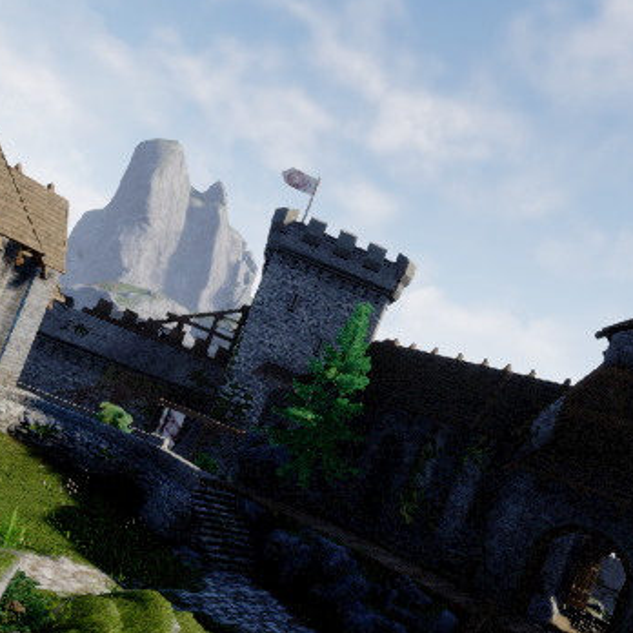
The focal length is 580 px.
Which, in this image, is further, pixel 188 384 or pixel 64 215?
pixel 188 384

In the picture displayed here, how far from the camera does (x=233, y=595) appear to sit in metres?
16.3

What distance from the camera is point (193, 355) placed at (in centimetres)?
4707

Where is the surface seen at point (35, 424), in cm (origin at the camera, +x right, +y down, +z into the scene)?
(-1119, 436, 2227)

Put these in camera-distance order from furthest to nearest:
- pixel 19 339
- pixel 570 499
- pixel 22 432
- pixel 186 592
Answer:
1. pixel 19 339
2. pixel 22 432
3. pixel 570 499
4. pixel 186 592

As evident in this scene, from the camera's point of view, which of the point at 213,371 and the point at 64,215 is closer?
the point at 64,215

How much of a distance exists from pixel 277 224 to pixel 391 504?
1044 inches

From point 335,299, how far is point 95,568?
3402 cm

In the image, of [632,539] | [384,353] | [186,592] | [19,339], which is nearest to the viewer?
[186,592]

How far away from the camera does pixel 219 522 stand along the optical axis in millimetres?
20100

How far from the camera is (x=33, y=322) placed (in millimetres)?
24417

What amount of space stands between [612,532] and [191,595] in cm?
1303

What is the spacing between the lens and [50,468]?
2156 centimetres

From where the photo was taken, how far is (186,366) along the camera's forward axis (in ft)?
151

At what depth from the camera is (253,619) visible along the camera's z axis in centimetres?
1497

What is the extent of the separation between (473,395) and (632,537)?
9.35 meters

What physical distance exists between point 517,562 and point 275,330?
29341 mm

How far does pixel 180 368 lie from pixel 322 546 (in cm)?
2944

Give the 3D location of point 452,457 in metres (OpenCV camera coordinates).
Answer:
(5.84, 6.22, 24.87)

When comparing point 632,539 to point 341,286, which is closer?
point 632,539

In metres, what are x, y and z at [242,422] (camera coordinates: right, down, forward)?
(-5.76, 8.41, 44.10)

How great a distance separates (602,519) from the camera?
1830 centimetres

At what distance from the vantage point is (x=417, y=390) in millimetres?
27192
